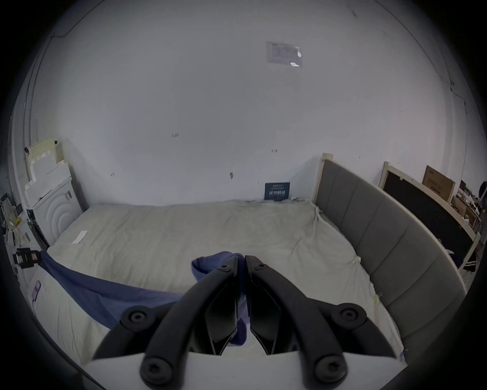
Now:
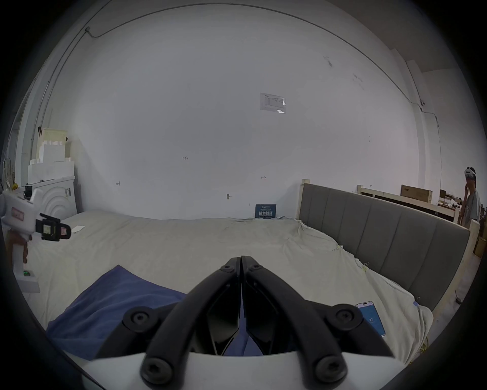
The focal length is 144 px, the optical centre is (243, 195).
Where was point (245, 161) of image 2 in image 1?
[250, 132]
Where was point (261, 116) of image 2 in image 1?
[268, 72]
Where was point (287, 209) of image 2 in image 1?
[303, 188]
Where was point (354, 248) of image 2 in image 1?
[373, 268]
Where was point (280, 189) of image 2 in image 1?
[296, 164]
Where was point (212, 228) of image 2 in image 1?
[212, 219]
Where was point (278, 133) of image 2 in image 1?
[293, 94]
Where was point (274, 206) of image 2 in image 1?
[287, 184]
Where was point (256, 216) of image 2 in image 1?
[266, 197]
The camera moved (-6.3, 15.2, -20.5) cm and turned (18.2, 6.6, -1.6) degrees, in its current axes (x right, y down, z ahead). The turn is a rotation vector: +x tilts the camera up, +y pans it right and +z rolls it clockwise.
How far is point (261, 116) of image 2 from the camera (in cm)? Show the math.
Match in image 1: (268, 72)
Lens distortion: too large to triangulate
Depth by eye ≈ 102.6 cm
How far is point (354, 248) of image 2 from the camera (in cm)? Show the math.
Match in image 1: (373, 268)
Lens distortion: too large to triangulate
Depth by eye ≈ 50.9 cm
